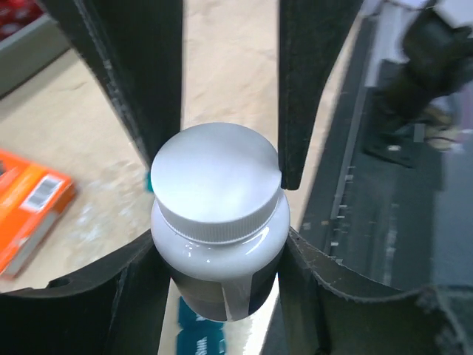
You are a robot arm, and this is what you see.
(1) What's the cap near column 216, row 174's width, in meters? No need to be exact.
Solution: 0.04 m
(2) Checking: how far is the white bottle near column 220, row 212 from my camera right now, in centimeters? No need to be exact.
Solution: 8 cm
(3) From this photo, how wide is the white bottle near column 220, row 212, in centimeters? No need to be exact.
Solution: 5 cm
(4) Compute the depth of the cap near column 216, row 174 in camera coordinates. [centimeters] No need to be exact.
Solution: 8 cm
